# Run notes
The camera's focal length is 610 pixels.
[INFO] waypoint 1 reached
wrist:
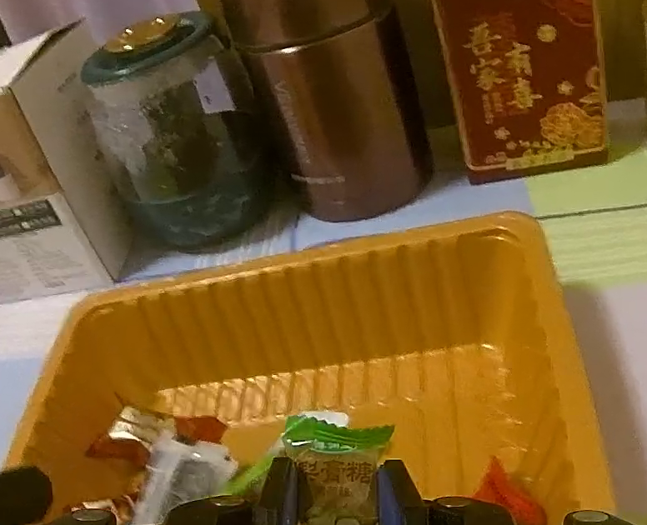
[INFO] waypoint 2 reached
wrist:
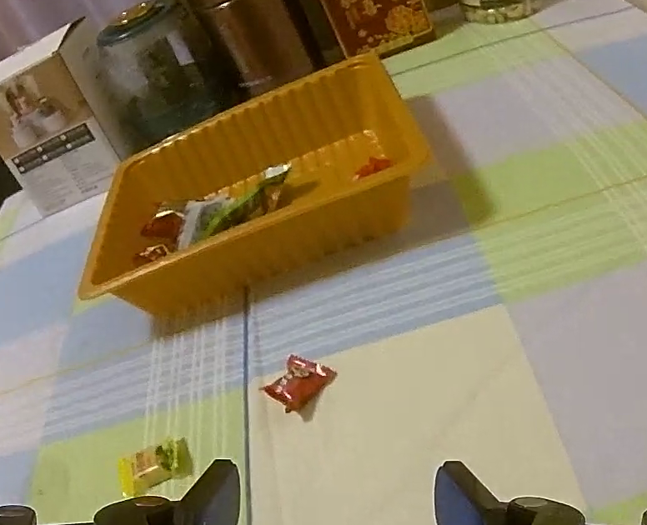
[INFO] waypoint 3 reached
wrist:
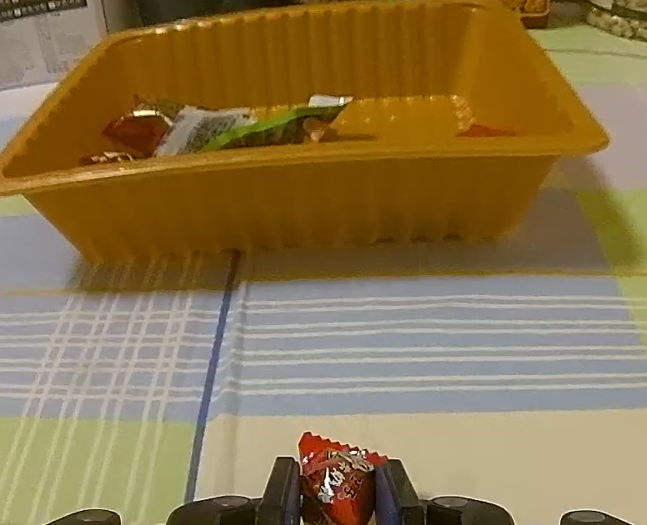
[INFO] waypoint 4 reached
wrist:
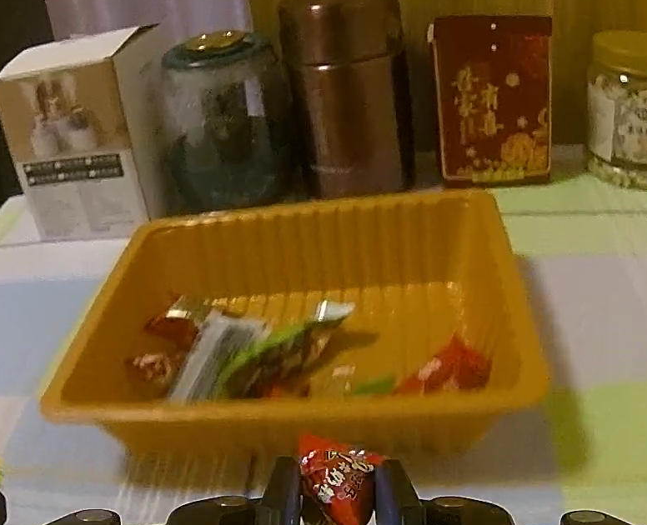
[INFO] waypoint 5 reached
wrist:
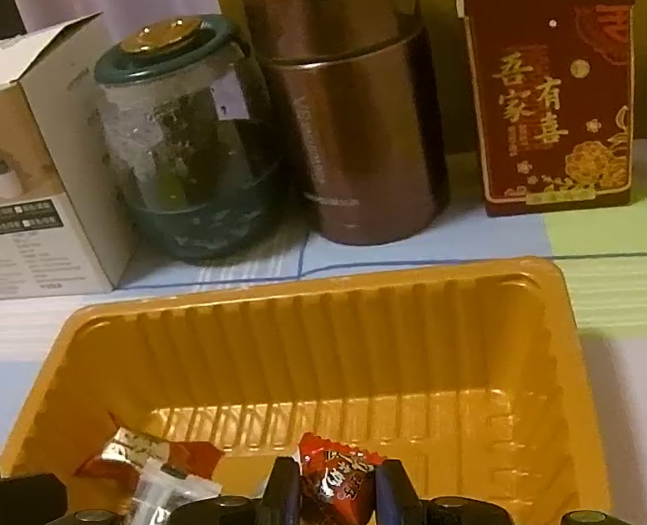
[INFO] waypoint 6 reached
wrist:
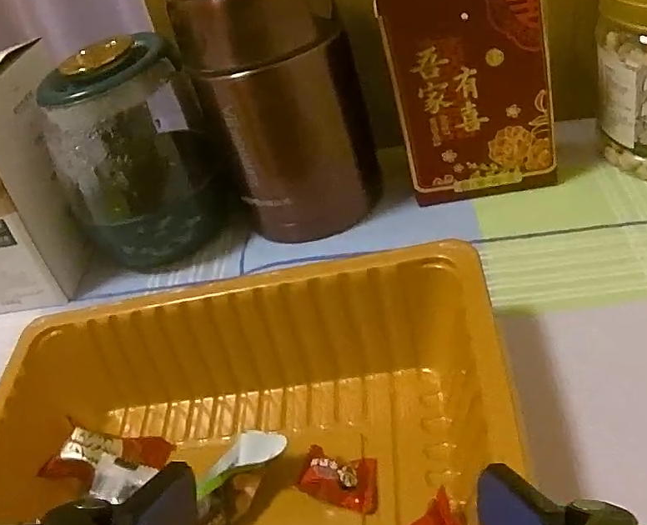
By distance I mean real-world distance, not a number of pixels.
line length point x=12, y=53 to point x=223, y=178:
19.6 centimeters
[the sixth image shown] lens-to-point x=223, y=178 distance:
46.1 centimeters
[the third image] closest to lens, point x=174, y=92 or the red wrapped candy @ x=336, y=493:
the red wrapped candy @ x=336, y=493
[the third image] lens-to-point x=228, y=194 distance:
25.8 centimeters
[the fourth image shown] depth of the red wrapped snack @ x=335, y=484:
12.9 centimeters
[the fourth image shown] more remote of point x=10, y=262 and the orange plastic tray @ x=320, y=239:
point x=10, y=262
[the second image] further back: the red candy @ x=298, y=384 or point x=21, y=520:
the red candy @ x=298, y=384
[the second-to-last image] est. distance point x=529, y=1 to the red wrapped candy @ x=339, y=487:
30.3 centimeters
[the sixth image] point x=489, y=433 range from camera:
22.7 centimeters
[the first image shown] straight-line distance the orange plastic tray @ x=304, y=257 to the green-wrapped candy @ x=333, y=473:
19.8 centimeters
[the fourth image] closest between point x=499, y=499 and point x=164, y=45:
point x=499, y=499
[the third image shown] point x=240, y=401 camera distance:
22.5 centimeters
